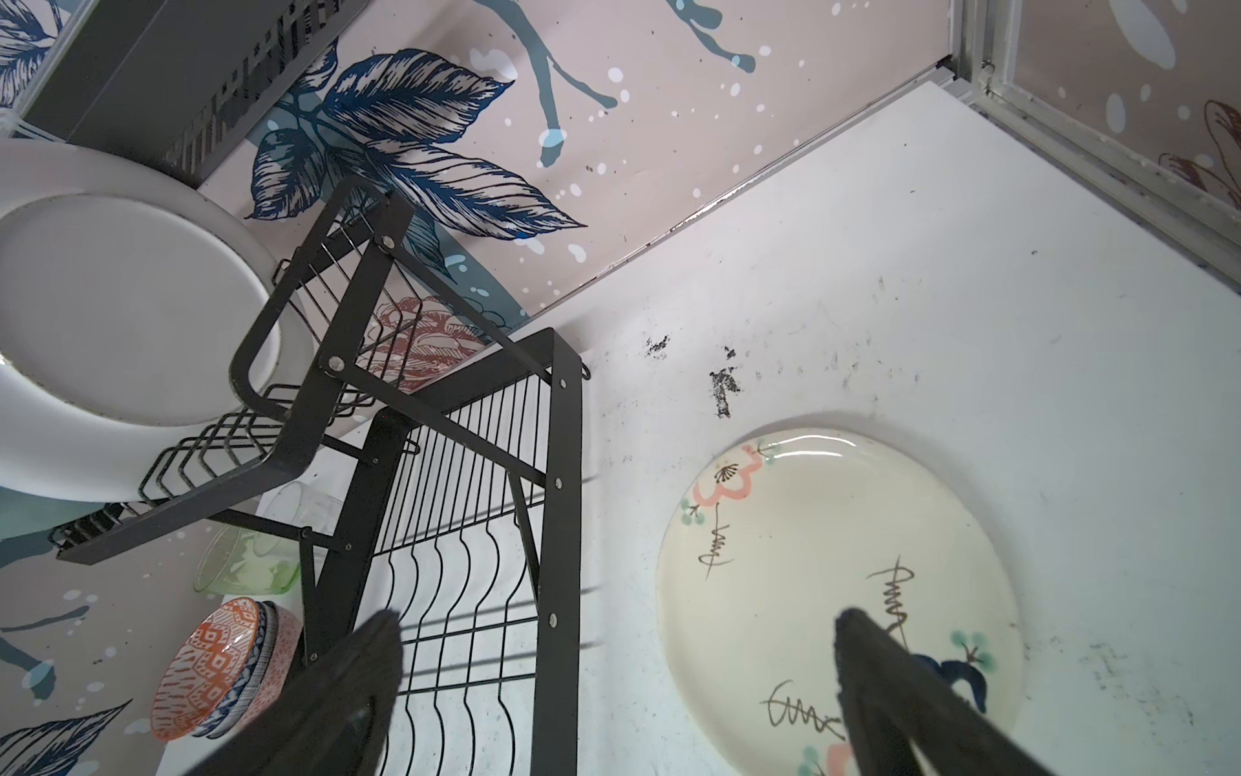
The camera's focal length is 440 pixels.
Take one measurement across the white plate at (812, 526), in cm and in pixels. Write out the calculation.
Real size ≈ 19.7 cm
Edge pixels: (663, 645), (994, 550)
Size in the image = sqrt((994 - 663)^2 + (645 - 550)^2) = 344 px
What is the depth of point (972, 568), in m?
0.232
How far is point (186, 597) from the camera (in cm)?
68.7
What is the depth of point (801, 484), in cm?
30.3
